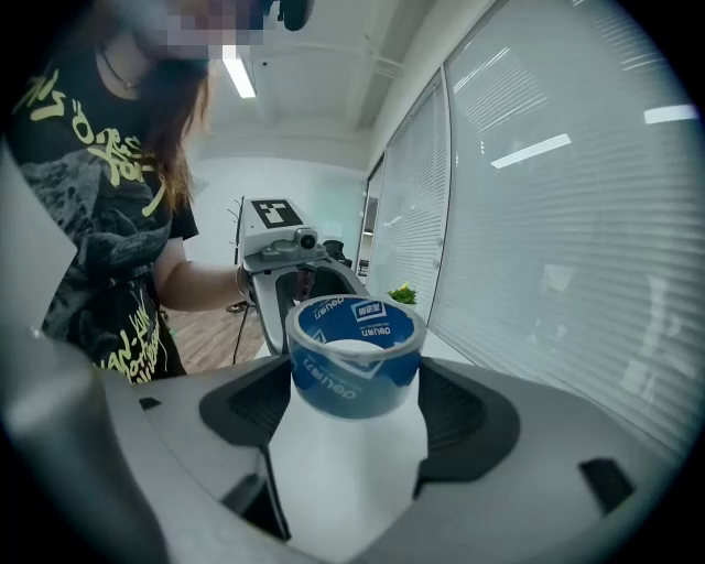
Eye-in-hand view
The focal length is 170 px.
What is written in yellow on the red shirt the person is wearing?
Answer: The shirt is black, not red.
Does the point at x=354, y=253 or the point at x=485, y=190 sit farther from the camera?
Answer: The point at x=354, y=253.
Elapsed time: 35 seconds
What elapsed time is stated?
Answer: 35 seconds.
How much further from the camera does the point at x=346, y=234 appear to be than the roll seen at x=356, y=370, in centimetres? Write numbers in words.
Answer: Two hundred forty centimetres.
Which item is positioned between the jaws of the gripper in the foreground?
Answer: A roll of tape is between the jaws of the gripper.
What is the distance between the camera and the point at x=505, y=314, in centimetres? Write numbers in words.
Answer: Thirty-six centimetres.
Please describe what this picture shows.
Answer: A wide-angle view from a gripper shows a roll of blue-labelled tape between its jaws, with a person holding another device at the left and glass panels with blinds at the right.
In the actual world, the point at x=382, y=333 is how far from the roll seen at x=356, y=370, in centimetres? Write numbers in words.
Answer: Seven centimetres.
